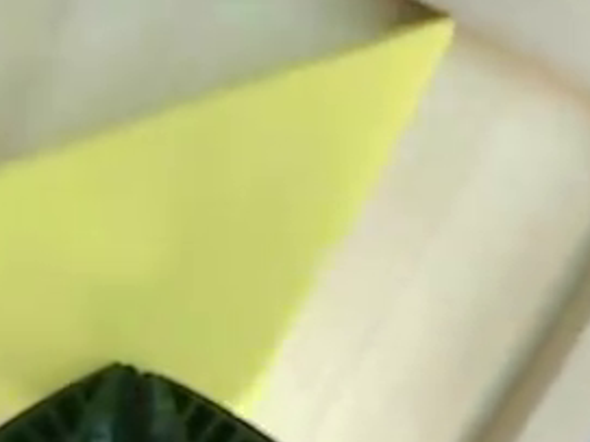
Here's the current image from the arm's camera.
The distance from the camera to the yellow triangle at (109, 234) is 11.5 cm.
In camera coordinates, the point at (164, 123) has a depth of 11.3 cm.
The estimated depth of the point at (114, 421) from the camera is 10.9 cm.
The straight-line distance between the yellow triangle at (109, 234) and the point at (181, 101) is 1.9 cm.
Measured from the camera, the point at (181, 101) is 12.0 cm away.
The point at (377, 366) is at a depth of 13.3 cm.
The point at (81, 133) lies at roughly 12.1 cm from the camera.
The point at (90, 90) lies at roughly 11.9 cm from the camera.
